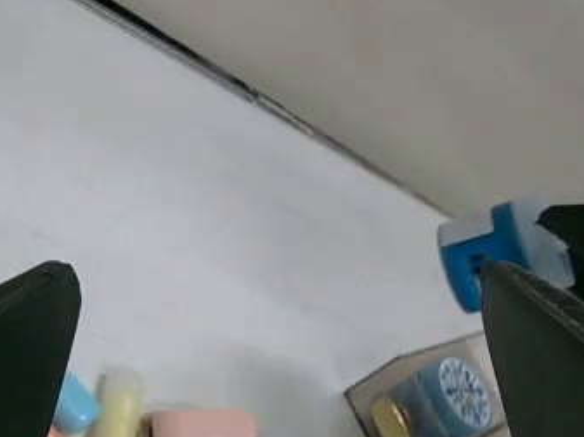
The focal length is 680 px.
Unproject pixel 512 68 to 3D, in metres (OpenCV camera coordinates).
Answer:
(0.254, -0.173, 0.772)

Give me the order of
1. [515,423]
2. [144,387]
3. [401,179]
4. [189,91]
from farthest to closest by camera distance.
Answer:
1. [401,179]
2. [189,91]
3. [144,387]
4. [515,423]

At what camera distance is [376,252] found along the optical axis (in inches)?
27.92

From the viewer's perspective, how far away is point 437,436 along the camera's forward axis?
0.49m

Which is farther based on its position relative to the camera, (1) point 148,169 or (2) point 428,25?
(2) point 428,25

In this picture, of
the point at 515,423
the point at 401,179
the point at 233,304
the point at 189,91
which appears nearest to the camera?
the point at 515,423

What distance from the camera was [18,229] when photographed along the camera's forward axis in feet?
1.42

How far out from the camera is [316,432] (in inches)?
19.68

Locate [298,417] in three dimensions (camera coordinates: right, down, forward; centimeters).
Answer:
(0.5, 14.5, 49.9)

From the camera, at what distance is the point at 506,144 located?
864 mm

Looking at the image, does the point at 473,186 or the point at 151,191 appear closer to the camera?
the point at 151,191

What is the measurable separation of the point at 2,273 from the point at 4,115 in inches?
5.23

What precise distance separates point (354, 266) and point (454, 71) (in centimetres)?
27.1

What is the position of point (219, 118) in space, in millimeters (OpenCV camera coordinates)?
(-71, -97, 663)

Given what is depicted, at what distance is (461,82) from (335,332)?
1.187 ft

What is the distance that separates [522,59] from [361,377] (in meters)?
0.42

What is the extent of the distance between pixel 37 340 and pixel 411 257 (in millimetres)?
647

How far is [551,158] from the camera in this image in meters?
0.89

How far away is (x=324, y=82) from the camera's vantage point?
772mm

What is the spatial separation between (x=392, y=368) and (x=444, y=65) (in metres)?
0.39

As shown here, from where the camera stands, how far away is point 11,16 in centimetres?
54.8

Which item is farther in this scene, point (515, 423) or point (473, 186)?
point (473, 186)

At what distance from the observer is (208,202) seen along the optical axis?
0.57m
